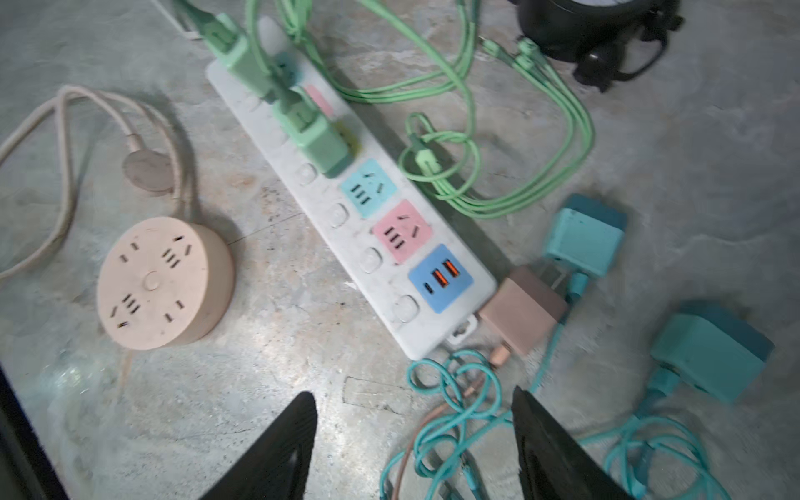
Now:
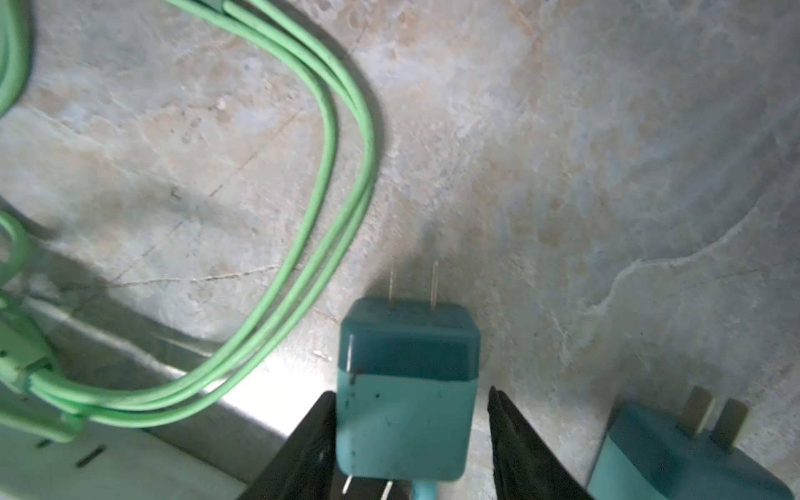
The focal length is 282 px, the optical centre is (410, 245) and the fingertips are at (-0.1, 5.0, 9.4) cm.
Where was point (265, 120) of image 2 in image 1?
[543, 123]
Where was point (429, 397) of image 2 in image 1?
[602, 229]
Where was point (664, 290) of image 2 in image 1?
[718, 254]
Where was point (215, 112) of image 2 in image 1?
[524, 115]
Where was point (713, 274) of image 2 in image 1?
[746, 255]
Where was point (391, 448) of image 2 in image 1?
[579, 246]
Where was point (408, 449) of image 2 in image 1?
[586, 250]
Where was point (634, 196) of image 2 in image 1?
[708, 205]
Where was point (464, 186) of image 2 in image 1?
[623, 174]
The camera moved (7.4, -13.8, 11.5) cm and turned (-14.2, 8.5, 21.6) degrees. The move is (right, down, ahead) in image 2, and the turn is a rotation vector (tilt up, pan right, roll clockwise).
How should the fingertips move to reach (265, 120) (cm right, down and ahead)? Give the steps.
Same point in image 1: (543, 123)
Lens distortion: small
With the camera's turn undone = (543, 123) rotated by (14.2, -8.5, -21.6) degrees = (440, -2)
Disparity in x = 440 - 265 = 175 px
Pixels from centre = 440 - 410 = 30 px
Depth = (focal length * move right - pixels from centre * move ahead) / disparity = (282 * 7.4 - 30 * 11.5) / 175 = (2086.8 - 345) / 175 = 1741.8 / 175 = 10.0 cm
Right of the camera ~ -5.2 cm
Down from the camera ~ -4.2 cm
Offset = (right, down, depth) - fingertips = (-5.2, -4.2, 10.0) - (-0.1, 5.0, 9.4) = (-5.1, -9.2, 0.6) cm
Would closing now pinch that exact spot? no
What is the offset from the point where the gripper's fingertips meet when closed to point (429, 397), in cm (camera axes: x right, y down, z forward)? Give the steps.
Same point in image 1: (602, 229)
Lens distortion: small
With the camera's turn undone = (602, 229) rotated by (14.2, -8.5, -21.6) degrees = (527, 99)
Disparity in y = 99 - 397 = -298 px
Pixels from centre = 99 - 245 = -146 px
Depth = (focal length * move down - pixels from centre * move ahead) / disparity = (282 * (-13.8) - (-146) * 11.5) / (-298) = (-3891.6 - (-1679)) / (-298) = -2212.6 / (-298) = 7.4 cm
Right of the camera ~ 0.5 cm
Down from the camera ~ 3.7 cm
Offset = (right, down, depth) - fingertips = (0.5, 3.7, 7.4) - (-0.1, 5.0, 9.4) = (0.6, -1.3, -2.0) cm
Would closing now pinch that exact spot? no
